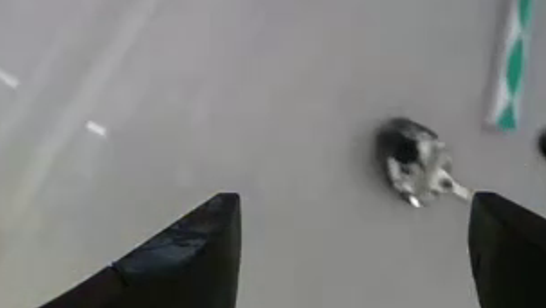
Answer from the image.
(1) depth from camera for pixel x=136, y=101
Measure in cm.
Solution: 25.8 cm.
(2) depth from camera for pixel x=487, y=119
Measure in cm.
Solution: 29.6 cm.
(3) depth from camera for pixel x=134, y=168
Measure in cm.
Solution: 25.8 cm.
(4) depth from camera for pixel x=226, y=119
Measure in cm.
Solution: 26.7 cm.
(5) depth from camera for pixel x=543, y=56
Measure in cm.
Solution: 30.4 cm.
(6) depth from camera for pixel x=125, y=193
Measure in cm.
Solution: 25.7 cm.
